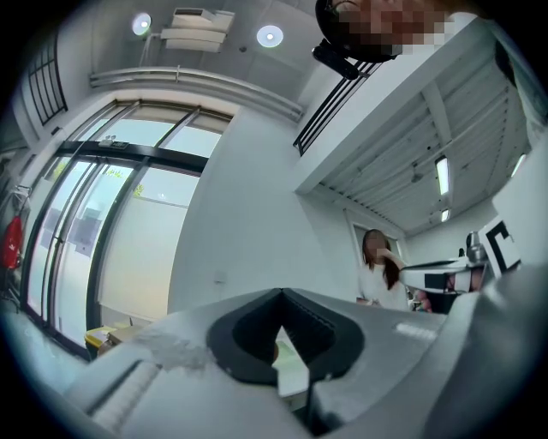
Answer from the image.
1. In this picture, how far from the camera is the surface at <361, 207>? A rough figure will do. Answer in a sentence.
That's 2.4 m.
2. Need depth of the surface at <187, 139> from the camera. A rough figure will do. Tell me briefly.
Estimated at 1.8 m.
3. Let me know whether the surface at <270, 247> is farther from the camera than 2 m. Yes or no?
no
4. Looking at this photo, is the surface at <352, 257> farther from the camera than the surface at <196, 197>? Yes or no?
yes
5. Of the two, the surface at <285, 147> and the surface at <396, 234>, which is closest to the camera? Tell me briefly.
the surface at <285, 147>
6. Distance from the surface at <285, 147> to the surface at <196, 197>? A rough figure will do. Tell me briefly.
Straight line: 1.9 m.
7. Compute the norm of the vector from the surface at <361, 207> to the surface at <270, 247>. A rough figure will do. Tell me briefly.
~2.2 m
